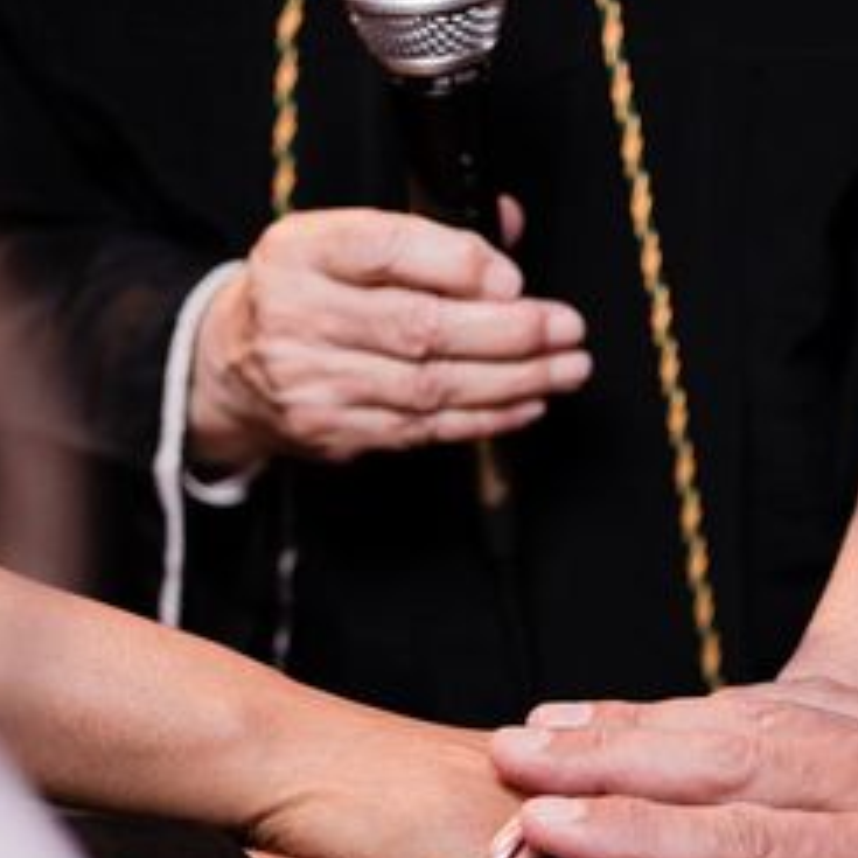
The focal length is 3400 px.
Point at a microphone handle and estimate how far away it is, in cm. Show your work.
Location: (471, 208)
Opposite edges: (436, 82), (527, 698)
Apparent span = sqrt((527 - 436)^2 + (698 - 82)^2) = 623 px
True span: about 17.0 cm
Distance from the camera = focal length * true span / apparent span = 3400 * 17.0 / 623 = 92.8 cm
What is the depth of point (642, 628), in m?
1.09
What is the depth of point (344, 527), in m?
1.07
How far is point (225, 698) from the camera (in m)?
0.90
